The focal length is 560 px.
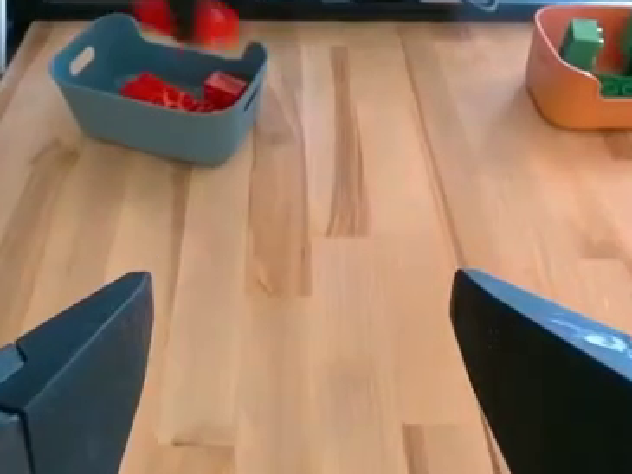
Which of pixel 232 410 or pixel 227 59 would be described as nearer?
pixel 232 410

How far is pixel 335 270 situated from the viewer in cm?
37.1

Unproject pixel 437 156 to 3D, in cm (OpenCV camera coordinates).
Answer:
(9.3, -6.3, 44.5)

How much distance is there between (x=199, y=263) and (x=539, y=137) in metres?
0.290

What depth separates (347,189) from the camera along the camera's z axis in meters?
0.416

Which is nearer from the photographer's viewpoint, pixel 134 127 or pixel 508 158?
pixel 134 127

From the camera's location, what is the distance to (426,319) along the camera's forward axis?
353 mm

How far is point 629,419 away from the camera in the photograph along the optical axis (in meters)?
0.069

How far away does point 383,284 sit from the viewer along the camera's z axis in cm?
36.7

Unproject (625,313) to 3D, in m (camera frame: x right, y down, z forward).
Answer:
(0.189, 0.047, 0.366)

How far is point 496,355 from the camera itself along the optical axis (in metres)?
0.096

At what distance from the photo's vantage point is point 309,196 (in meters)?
0.410

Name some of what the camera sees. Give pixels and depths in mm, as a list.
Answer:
- red brick [215,21]: 332 mm

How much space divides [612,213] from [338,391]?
0.242m

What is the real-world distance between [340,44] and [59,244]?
0.321 meters

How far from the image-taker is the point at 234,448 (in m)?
0.296

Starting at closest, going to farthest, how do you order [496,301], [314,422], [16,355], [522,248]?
[16,355] < [496,301] < [314,422] < [522,248]

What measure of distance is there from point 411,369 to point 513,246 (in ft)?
0.398
